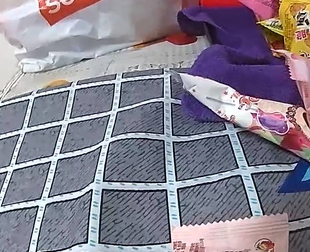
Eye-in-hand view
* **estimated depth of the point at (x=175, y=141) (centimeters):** 17.9
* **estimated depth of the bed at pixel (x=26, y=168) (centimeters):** 19.1
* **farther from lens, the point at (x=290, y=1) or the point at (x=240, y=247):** point at (x=290, y=1)
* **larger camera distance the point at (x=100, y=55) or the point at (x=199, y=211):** point at (x=100, y=55)
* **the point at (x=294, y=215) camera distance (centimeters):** 12.0
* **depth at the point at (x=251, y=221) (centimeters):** 11.2
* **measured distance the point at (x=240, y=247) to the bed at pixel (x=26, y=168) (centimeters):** 16.1
